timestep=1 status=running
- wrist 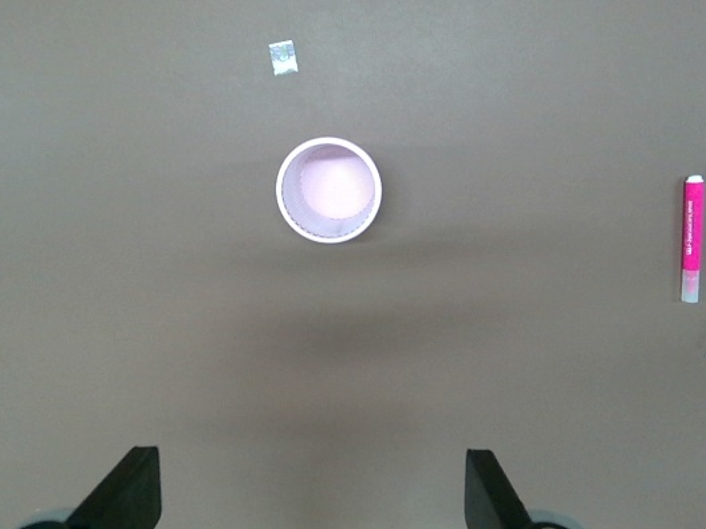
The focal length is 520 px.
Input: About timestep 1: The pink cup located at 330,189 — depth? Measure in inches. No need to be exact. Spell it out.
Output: Twenty-one inches
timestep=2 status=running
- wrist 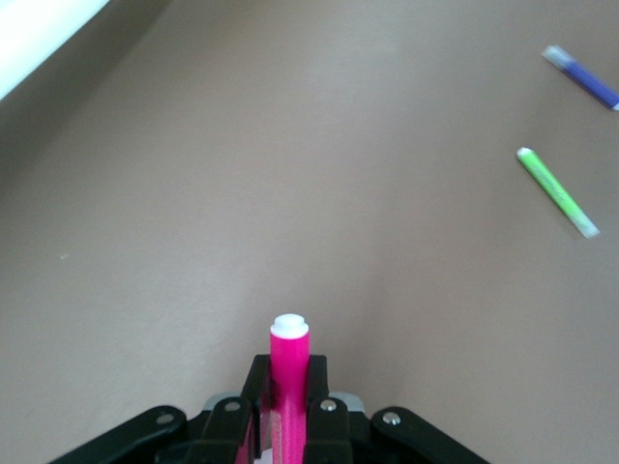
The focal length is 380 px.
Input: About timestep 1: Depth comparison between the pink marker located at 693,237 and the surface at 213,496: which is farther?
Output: The surface at 213,496
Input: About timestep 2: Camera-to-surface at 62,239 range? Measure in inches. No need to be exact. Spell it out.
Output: Thirteen inches
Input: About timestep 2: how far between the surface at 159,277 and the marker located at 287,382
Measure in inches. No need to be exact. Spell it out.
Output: Nine inches
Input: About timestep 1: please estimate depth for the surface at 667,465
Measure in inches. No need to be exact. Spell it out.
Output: Twenty-four inches
